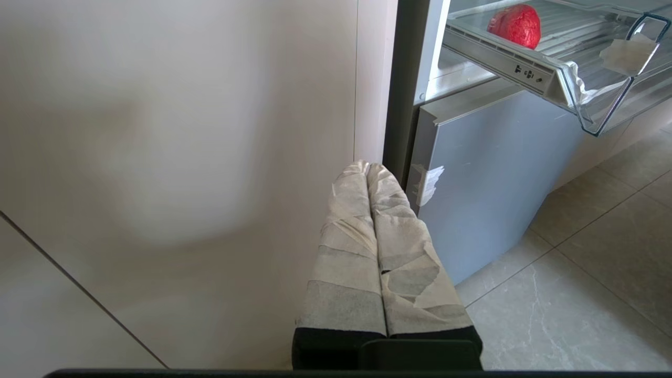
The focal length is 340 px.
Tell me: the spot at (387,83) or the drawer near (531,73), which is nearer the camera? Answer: That's the drawer near (531,73).
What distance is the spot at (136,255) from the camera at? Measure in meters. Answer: Somewhere near 0.505m.
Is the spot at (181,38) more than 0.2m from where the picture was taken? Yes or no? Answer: Yes.
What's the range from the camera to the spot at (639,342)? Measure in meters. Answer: Close to 1.098m.
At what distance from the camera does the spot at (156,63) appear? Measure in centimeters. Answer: It's about 36.2cm away.
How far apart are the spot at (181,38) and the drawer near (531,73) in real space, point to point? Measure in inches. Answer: Around 17.6in, point to point.
